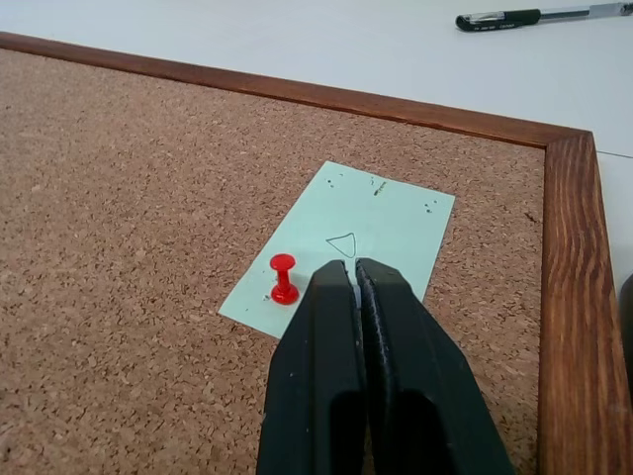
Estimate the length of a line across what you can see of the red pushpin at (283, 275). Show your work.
Real span ≈ 1.5 cm
Opposite edges: (283, 253), (285, 304)
Apparent span = √((285 − 283)² + (304 − 253)²) = 51 px
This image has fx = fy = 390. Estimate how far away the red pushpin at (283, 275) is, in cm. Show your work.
Depth = focal length × real span / apparent span = 390 × 1.5 / 51 = 11.5 cm
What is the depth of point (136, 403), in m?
0.090
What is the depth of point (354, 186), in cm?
14.3
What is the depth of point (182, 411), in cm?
8.8
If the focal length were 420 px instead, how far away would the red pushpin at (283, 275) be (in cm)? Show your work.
Depth = focal length × real span / apparent span = 420 × 1.5 / 51 = 12.4 cm
